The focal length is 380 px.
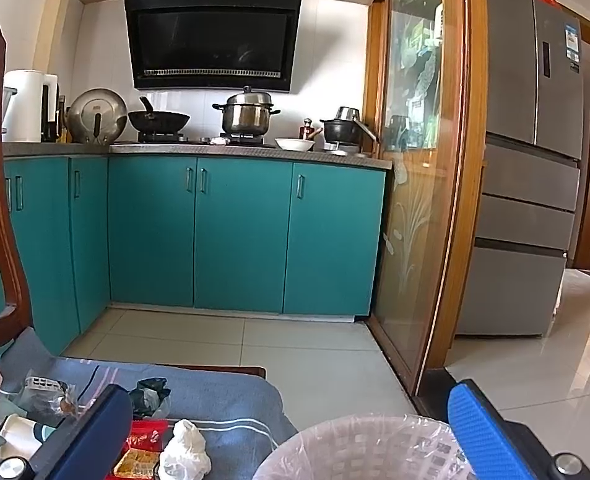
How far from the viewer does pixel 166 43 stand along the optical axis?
1775 mm

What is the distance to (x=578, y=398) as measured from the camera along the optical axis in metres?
1.191

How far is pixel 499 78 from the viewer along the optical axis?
1.472 m

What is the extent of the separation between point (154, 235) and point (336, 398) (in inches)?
41.77

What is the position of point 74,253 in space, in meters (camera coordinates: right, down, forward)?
(-0.853, 0.035, 1.302)

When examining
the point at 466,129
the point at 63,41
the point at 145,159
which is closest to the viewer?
the point at 466,129

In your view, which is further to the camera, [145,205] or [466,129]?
[145,205]

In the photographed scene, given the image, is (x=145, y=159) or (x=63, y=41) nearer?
(x=145, y=159)

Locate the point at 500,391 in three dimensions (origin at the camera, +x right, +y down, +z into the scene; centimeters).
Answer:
(82.9, 58.5, 127.8)

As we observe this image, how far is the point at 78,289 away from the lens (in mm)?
1346

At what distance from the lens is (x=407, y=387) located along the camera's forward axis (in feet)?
4.165

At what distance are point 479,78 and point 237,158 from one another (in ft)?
3.387

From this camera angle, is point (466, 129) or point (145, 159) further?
point (145, 159)

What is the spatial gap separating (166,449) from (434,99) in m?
1.344

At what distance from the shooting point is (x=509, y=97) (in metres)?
1.490

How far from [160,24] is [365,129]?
1221 mm

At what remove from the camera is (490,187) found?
1560mm

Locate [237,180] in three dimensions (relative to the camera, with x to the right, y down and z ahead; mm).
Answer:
(-250, -262, 1643)

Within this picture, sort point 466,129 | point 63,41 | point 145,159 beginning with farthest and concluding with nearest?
point 63,41 → point 145,159 → point 466,129

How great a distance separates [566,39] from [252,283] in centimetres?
211.3

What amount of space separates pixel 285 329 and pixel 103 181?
1.070 metres

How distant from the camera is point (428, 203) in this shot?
127.3cm

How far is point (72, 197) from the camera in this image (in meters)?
1.252
